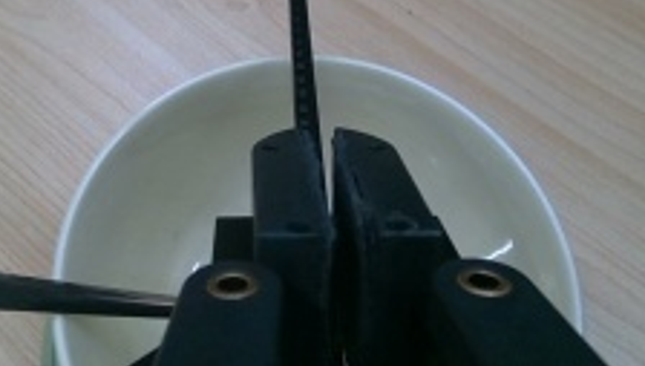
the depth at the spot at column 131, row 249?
The spot at column 131, row 249 sits about 6.5 in away.
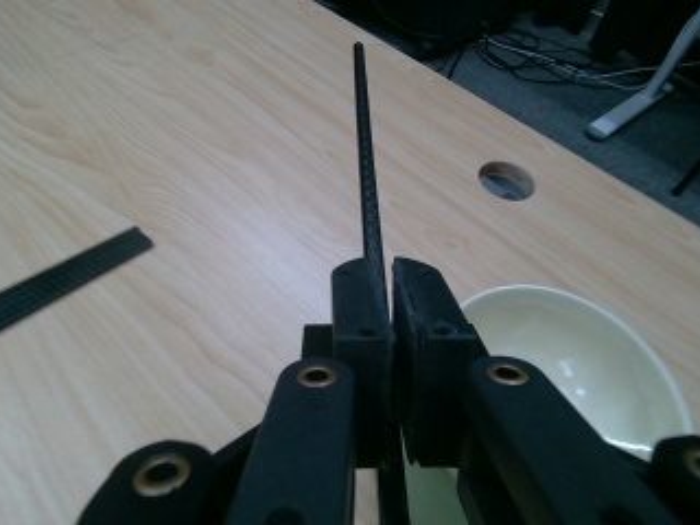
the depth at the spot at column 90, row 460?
The spot at column 90, row 460 sits about 9.7 in away.
